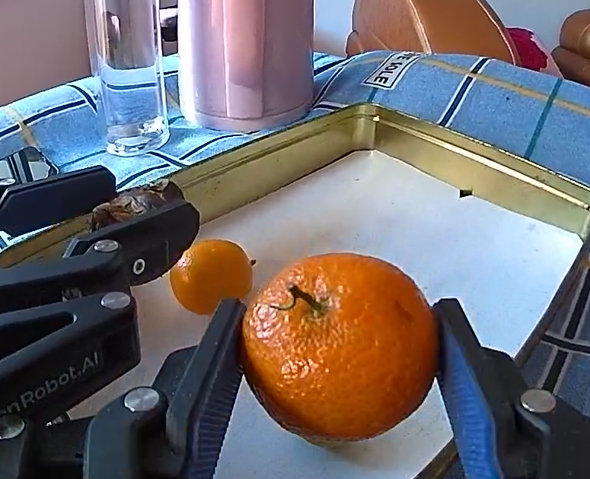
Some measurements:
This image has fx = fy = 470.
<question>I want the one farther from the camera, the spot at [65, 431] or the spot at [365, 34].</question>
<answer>That would be the spot at [365, 34].</answer>
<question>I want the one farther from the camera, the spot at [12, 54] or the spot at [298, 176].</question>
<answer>That would be the spot at [12, 54].</answer>
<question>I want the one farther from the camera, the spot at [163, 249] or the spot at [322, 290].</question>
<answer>That would be the spot at [163, 249].</answer>
